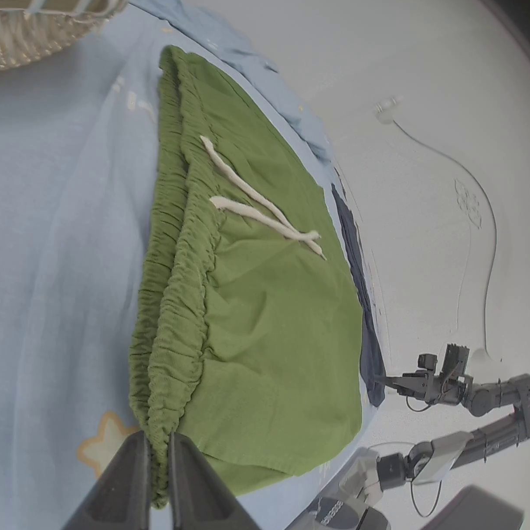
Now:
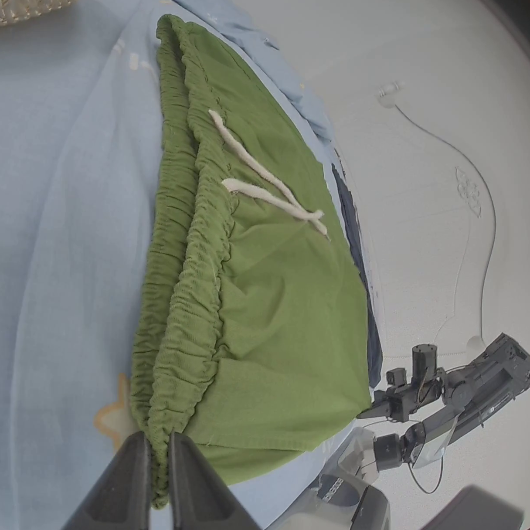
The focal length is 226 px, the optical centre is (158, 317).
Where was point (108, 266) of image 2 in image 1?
[102, 304]
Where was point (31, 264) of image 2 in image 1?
[34, 304]
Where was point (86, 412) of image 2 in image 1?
[80, 433]
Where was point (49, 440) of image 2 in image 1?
[47, 457]
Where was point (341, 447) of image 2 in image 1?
[343, 469]
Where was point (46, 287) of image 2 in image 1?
[47, 323]
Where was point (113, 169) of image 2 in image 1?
[109, 213]
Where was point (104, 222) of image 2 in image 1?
[99, 264]
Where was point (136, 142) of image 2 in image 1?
[130, 185]
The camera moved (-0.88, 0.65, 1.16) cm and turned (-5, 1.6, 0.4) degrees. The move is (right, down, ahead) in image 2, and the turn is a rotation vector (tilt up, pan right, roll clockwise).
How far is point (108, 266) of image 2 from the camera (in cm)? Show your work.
Match in image 1: (102, 304)
Lens distortion: small
Without the rotation = (102, 304) rotated by (5, -1.6, -0.4) degrees = (95, 284)
Shift in y = 284 - 266 = 18 px
Pixels from centre = 284 - 317 = -33 px
Depth = (focal length * move down - pixels from centre * move ahead) / shift = (226 * 0.65 - (-33) * 1.16) / 18 = (146.9 - (-38.28)) / 18 = 185.18 / 18 = 10.3 cm
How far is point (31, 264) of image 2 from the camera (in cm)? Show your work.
Match in image 1: (34, 304)
Lens distortion: too large to triangulate
Depth by eye: about 7.7 cm
